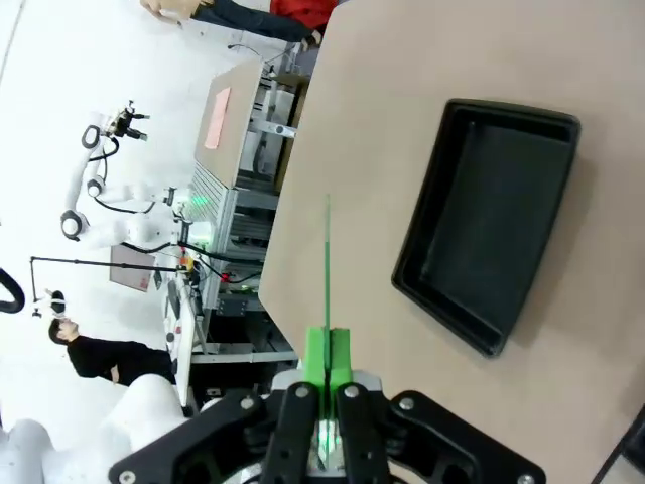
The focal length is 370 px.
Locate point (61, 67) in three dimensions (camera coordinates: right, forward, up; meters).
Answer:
(-2.038, 2.019, 1.445)

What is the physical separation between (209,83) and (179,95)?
272mm

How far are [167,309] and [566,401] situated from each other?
8.257 ft

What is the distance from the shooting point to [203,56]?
8.548ft

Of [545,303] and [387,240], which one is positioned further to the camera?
[387,240]

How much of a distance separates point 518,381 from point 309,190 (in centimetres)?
42.6

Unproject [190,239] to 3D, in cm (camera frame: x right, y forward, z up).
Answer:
(-60.6, 158.9, 5.7)

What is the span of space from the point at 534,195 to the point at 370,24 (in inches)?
15.02

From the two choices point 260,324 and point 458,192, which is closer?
point 458,192

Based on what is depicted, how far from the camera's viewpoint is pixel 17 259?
7.209 ft

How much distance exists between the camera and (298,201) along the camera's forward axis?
605 mm

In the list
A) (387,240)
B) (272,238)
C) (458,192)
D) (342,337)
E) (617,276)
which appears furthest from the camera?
(272,238)

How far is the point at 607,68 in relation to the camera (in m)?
0.190

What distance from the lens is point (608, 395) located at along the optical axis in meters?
0.179

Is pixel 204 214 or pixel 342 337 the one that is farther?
pixel 204 214

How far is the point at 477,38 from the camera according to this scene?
11.99 inches

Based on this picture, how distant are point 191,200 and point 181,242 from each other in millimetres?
762

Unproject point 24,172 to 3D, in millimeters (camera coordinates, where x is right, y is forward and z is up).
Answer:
(-2342, 2092, 620)

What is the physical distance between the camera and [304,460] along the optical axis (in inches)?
2.99

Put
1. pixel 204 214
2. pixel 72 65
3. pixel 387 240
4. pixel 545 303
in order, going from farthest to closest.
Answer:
pixel 72 65 → pixel 204 214 → pixel 387 240 → pixel 545 303

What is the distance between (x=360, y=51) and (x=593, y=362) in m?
0.499

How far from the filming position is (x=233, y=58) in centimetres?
274.4

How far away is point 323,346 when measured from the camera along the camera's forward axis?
132 millimetres
